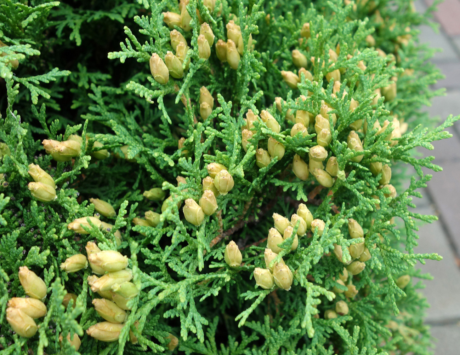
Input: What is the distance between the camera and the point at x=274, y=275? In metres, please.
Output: 0.147 metres
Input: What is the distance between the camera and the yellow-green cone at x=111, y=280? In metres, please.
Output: 0.139 metres
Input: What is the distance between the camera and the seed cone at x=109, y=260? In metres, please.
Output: 0.140 metres
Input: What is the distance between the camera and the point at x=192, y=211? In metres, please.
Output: 0.149 metres
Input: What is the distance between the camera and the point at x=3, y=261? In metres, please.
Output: 0.152 metres
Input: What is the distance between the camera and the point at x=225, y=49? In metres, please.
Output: 0.170 metres
